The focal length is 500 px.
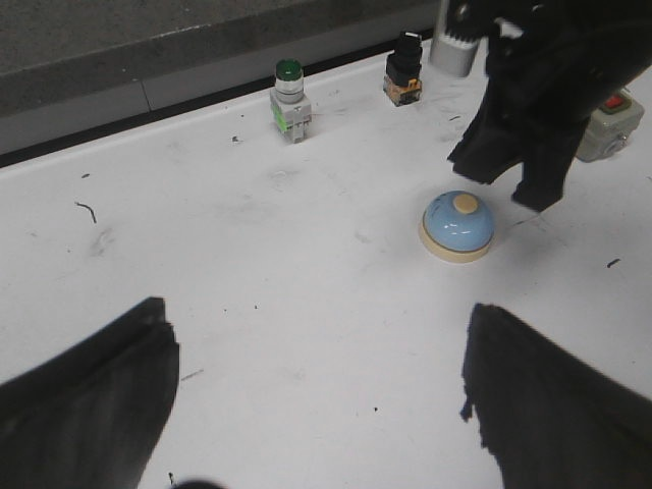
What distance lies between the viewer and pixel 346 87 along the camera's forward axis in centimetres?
56.3

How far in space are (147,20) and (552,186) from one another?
384mm

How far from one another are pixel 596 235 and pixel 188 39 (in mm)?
411

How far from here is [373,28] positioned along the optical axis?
1.888 ft

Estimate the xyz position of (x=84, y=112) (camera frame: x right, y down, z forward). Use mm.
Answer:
(-235, -106, 487)

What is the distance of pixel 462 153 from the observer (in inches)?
14.13

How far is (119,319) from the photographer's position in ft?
0.311

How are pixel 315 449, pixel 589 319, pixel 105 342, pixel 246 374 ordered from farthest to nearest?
pixel 589 319
pixel 246 374
pixel 315 449
pixel 105 342

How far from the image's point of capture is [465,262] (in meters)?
0.428

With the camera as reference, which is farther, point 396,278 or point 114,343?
point 396,278

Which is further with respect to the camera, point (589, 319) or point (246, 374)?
point (589, 319)

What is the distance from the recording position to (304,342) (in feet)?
1.252

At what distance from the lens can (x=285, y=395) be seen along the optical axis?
35.8cm

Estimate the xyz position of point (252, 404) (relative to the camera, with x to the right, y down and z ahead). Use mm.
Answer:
(-52, 129, 353)

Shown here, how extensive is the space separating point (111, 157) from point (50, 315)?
0.554 ft

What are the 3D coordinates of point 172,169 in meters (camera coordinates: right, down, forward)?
(-0.149, -0.050, 0.484)

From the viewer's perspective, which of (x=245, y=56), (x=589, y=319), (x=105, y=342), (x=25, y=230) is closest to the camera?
(x=105, y=342)

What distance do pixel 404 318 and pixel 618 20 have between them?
0.245 meters

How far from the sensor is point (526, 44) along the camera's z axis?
280mm

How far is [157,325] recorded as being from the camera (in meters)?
0.098

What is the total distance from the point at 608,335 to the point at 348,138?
0.953 feet

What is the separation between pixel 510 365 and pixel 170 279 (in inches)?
14.13

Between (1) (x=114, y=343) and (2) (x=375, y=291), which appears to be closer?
(1) (x=114, y=343)
